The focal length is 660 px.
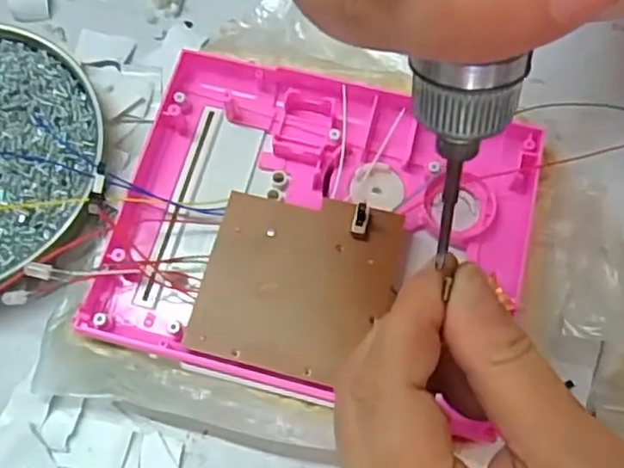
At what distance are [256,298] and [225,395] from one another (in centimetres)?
3.8

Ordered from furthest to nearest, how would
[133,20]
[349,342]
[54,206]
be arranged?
[133,20] > [54,206] > [349,342]

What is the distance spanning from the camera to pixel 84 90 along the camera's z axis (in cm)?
31.1

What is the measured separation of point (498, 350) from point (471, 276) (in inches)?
0.80

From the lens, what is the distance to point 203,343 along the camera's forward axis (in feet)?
0.822

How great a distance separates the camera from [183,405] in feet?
0.839

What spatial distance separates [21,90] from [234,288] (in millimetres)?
151

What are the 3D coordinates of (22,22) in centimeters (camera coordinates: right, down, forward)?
(-15.5, -11.3, 35.2)

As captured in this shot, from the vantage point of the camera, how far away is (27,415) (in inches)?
10.78

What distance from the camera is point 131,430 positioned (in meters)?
0.275

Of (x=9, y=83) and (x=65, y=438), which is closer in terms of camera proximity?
(x=65, y=438)

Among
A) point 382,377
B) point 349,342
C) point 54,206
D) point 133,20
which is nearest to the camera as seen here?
point 382,377

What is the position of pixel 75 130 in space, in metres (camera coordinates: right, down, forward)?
(-0.111, -0.049, 0.309)

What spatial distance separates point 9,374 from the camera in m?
0.284

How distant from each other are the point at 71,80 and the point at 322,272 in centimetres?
15.7

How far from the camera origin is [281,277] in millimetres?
261

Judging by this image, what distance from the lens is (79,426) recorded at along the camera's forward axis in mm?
273

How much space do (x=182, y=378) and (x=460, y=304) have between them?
0.125 metres

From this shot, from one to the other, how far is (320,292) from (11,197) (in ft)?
0.518

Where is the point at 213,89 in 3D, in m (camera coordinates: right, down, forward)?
(-0.045, -0.065, 0.296)

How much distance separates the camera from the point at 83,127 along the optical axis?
0.307 metres

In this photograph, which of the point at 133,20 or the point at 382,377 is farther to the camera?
the point at 133,20

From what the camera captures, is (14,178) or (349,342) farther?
(14,178)
